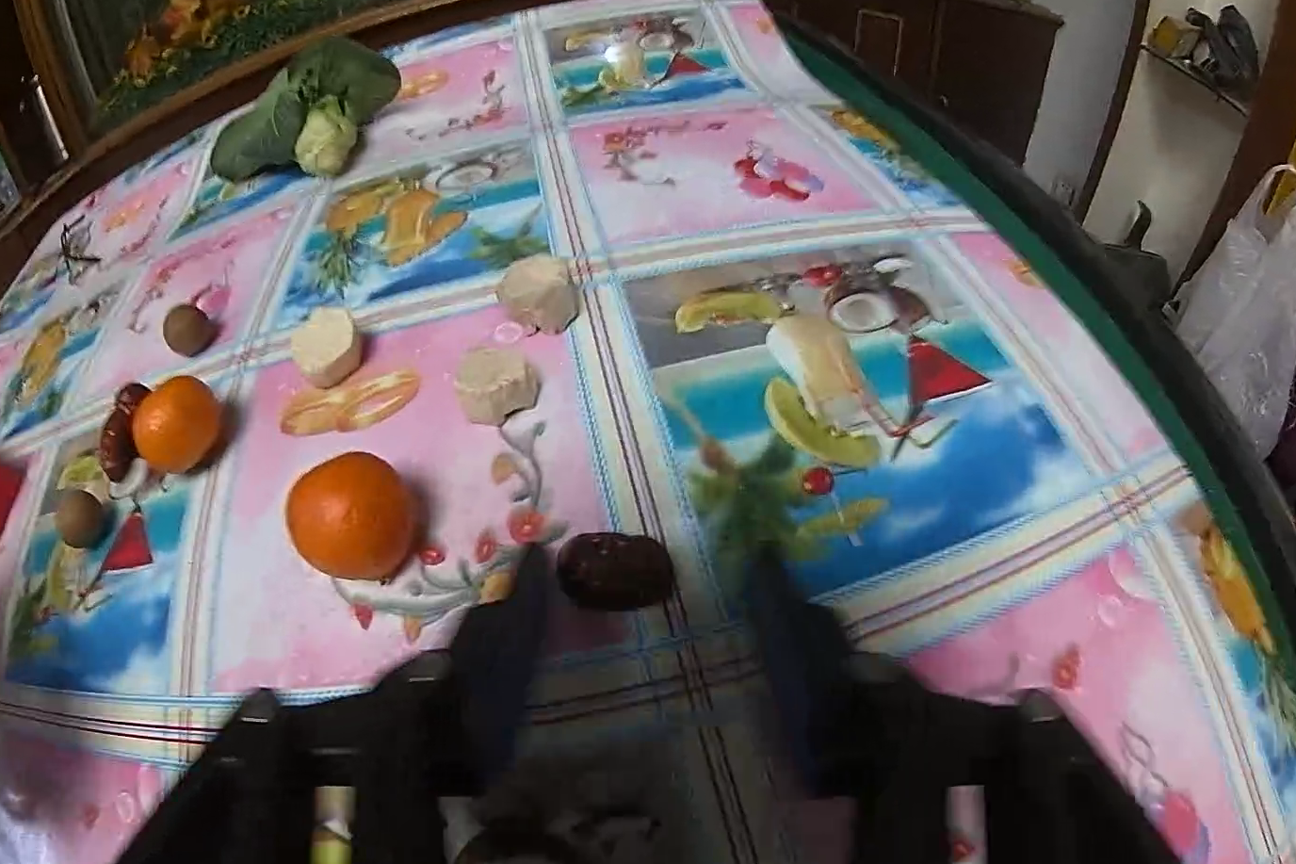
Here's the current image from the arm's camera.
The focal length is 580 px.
If the box drawn around the orange located at 352,515 is expanded until it covers the dark red date located at 616,570 too, which vertical edge of the box stays where it was, the right or left one?
Answer: left
Suppose a bug flipped the camera feed horizontally. Would the dark red date located at 616,570 then show up to the right or left of the orange located at 352,515?
Answer: left
